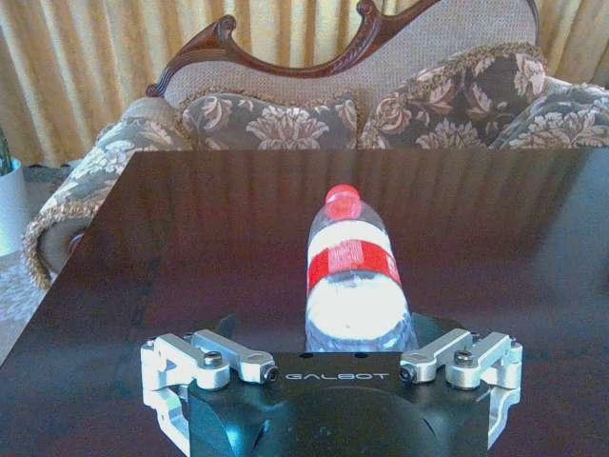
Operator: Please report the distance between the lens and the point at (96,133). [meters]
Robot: 2.11
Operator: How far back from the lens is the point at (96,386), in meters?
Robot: 0.23
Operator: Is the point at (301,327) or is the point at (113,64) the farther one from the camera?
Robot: point at (113,64)
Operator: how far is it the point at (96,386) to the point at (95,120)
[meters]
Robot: 2.24
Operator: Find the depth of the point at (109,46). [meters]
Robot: 1.90
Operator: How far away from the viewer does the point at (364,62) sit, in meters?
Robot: 1.59
